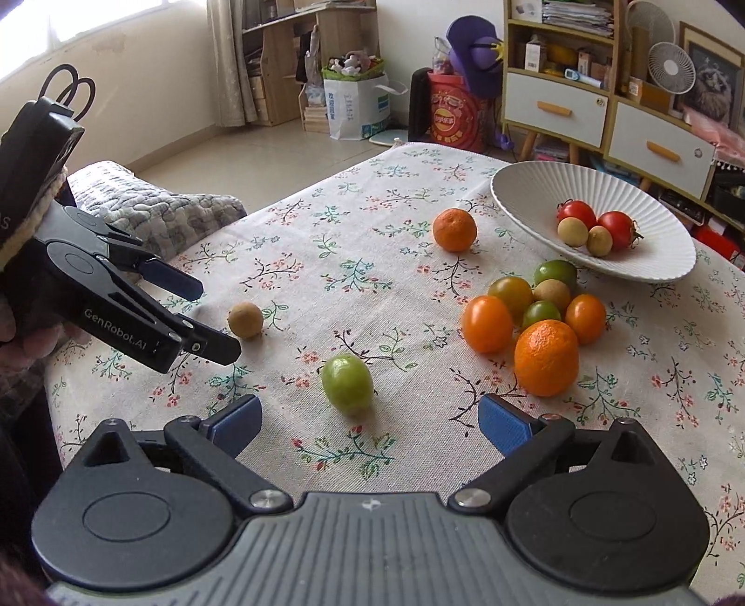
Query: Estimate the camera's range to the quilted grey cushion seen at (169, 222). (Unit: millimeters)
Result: 308 mm
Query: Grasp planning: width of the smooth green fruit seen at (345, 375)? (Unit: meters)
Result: 0.026 m
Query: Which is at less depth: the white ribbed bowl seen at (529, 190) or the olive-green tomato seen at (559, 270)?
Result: the olive-green tomato
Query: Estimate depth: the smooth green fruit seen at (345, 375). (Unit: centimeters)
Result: 17.4 cm
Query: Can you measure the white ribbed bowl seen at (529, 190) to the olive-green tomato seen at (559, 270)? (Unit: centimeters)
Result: 12.4 cm
